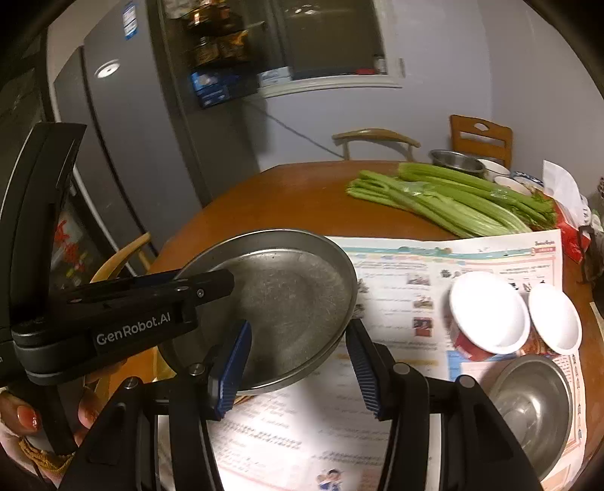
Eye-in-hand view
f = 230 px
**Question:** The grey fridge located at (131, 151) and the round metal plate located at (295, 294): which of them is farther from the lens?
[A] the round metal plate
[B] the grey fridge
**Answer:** B

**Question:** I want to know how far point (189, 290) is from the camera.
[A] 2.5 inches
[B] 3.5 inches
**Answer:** B

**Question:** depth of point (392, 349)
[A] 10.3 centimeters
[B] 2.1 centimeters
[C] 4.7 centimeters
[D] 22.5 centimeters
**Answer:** D

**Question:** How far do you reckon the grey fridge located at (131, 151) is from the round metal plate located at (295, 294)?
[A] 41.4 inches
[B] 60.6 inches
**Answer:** A

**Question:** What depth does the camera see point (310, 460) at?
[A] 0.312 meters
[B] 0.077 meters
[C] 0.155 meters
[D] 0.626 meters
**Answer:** C

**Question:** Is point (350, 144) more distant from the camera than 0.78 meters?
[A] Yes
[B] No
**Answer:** A

